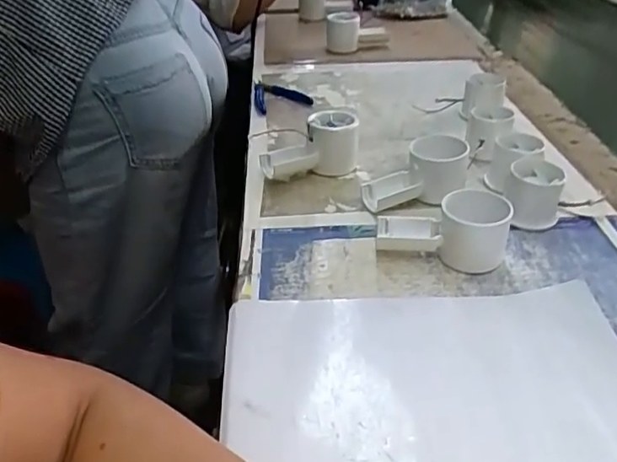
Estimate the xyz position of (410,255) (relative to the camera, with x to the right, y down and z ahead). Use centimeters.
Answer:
(9.2, 2.3, 51.1)

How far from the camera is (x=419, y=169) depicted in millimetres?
573

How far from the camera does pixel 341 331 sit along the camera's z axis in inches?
17.02

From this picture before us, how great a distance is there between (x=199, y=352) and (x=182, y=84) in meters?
0.631

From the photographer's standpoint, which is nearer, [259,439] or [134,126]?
[259,439]

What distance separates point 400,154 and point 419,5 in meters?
0.650

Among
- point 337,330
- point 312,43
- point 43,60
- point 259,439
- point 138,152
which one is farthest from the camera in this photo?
point 312,43

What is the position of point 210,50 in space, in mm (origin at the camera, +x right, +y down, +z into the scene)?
(-136, -250, 781)

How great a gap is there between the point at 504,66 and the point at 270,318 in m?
0.689

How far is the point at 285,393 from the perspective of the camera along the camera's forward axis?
387 mm

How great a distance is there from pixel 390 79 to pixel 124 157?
0.435m

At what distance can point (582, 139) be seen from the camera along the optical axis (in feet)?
2.313

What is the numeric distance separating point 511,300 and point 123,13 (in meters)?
0.511

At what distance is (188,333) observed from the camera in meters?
1.112

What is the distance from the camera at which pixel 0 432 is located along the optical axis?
0.277m

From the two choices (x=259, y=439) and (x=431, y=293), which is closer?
(x=259, y=439)

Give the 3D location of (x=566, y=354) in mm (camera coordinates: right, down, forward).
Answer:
(188, 90, 411)

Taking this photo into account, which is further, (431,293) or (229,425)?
(431,293)

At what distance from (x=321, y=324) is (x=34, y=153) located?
1.416 feet

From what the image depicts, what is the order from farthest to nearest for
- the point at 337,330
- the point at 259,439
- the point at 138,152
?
the point at 138,152 → the point at 337,330 → the point at 259,439

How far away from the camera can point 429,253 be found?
0.509 metres

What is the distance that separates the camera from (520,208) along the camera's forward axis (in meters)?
0.550

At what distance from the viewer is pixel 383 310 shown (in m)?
0.458
